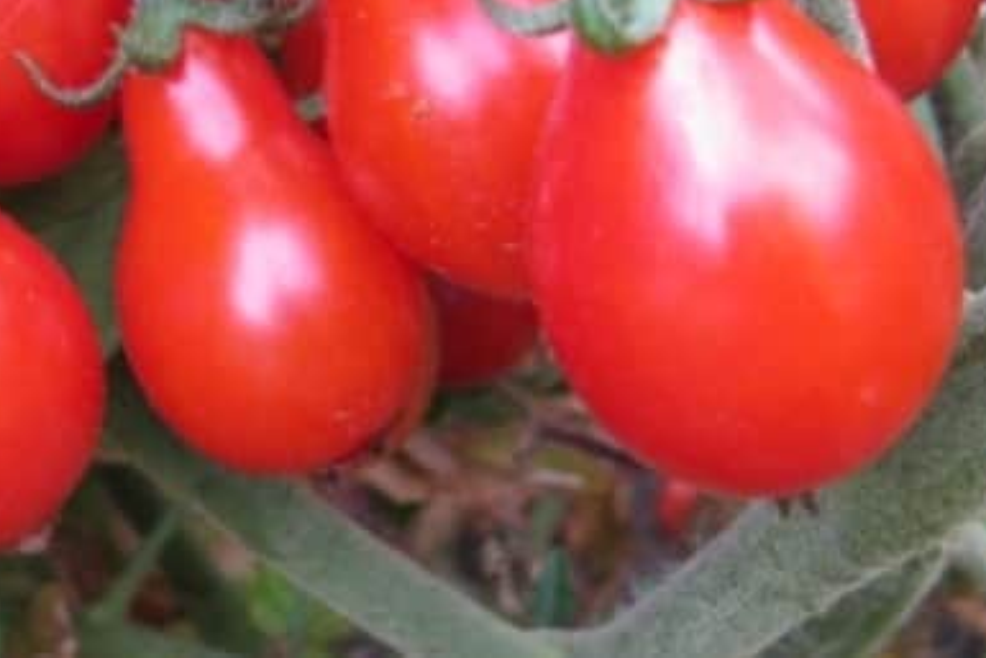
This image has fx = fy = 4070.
Tell me the distance from the camera to the ripe tomato located at column 743, row 252. Round it. Say it as you would aloud.
Answer: Thirty-three centimetres
Which sits further from the lens, the point at column 364, row 3 or the point at column 464, row 344?
Answer: The point at column 464, row 344
Find the distance between the cluster of red tomatoes located at column 242, row 218 and the ripe tomato located at column 743, row 252. Round it. Say it as you would aloud.
Answer: Seven centimetres
Which is further off, the point at column 897, row 341 or the point at column 67, row 200?
Answer: The point at column 67, row 200
distance from camera to the cluster of red tomatoes? Round it. Say it as you would aloud.
Answer: Thirty-eight centimetres
